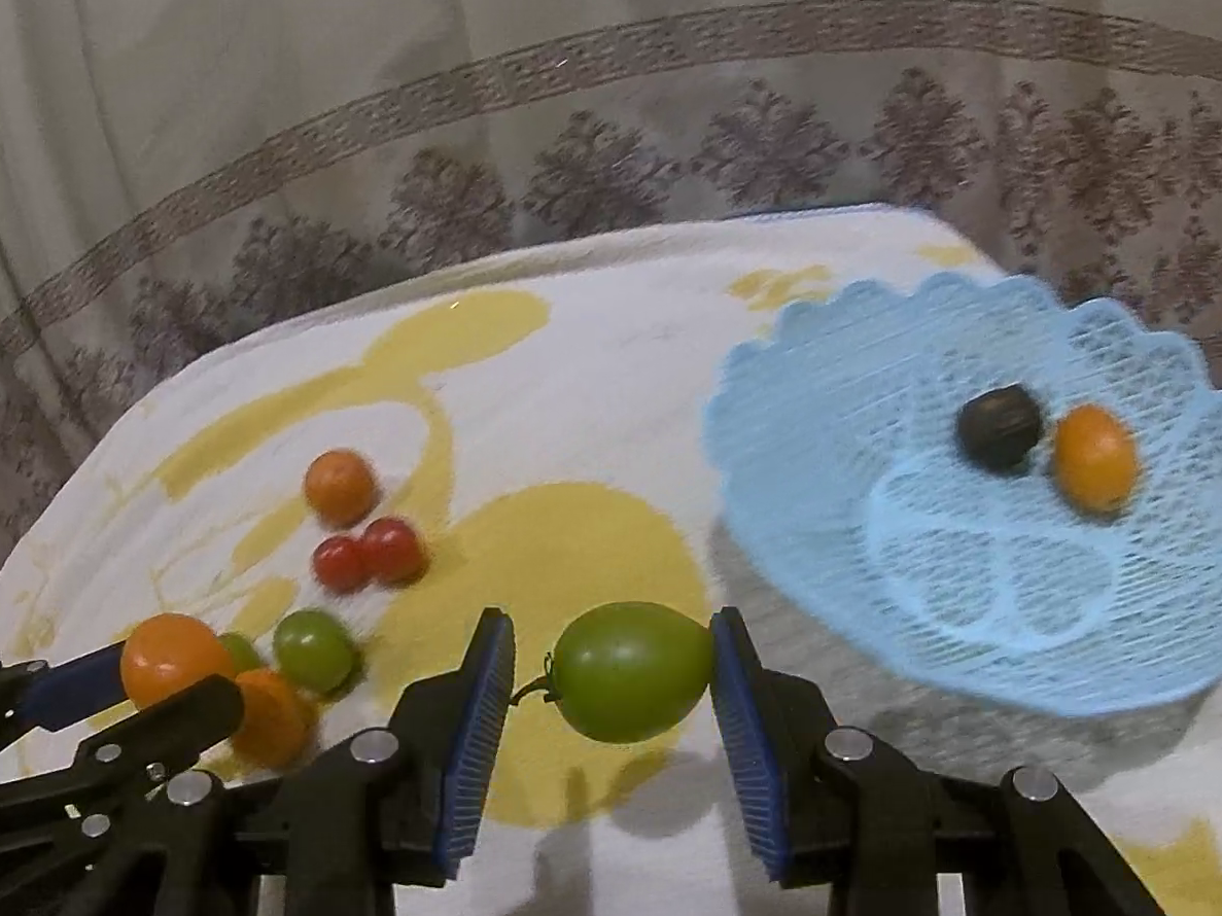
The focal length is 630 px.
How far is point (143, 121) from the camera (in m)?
0.45
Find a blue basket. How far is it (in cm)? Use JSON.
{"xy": [819, 454], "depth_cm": 23.3}
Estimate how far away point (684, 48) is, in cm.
45.7
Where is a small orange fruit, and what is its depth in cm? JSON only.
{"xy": [1094, 459], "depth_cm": 18.2}
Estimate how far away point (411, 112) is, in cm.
49.8
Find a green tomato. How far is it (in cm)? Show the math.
Location: (634, 685)
Edges: (557, 639), (696, 704)
Size in pixels = sqrt((696 - 557)**2 + (704 - 639)**2) = 153 px
Physical size ~ 2.9 cm
Distance from the camera = focal length * physical size / size in pixels = 630 * 2.9 / 153 = 11.9 cm
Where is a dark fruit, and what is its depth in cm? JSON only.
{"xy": [997, 430], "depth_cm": 21.4}
